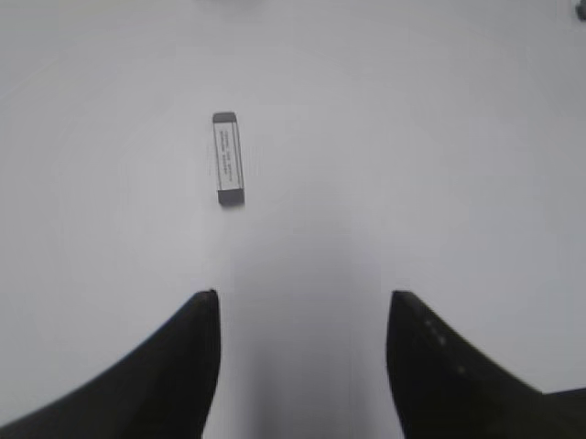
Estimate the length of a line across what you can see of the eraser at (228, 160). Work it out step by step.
True size ~ 5.6 cm
Edge pixels: (225, 113), (231, 205)
Apparent size = sqrt((231 - 225)**2 + (205 - 113)**2) = 92 px
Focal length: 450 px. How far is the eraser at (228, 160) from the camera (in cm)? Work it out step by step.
Distance from the camera = focal length * true size / apparent size = 450 * 5.6 / 92 = 27.4 cm
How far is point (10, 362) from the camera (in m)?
0.238
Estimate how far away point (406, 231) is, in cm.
26.1
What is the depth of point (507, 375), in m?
0.080
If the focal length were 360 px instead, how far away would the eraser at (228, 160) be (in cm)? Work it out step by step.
Distance from the camera = focal length * true size / apparent size = 360 * 5.6 / 92 = 21.9 cm
